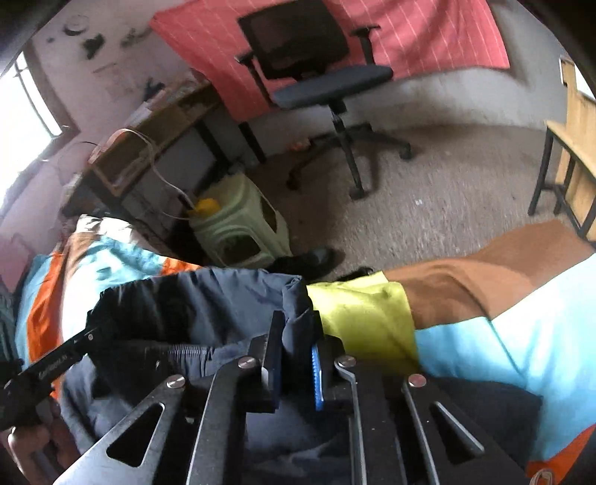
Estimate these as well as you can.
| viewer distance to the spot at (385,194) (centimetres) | 90 |
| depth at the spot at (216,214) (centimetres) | 67 |
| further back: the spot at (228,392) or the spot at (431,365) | spot at (431,365) |
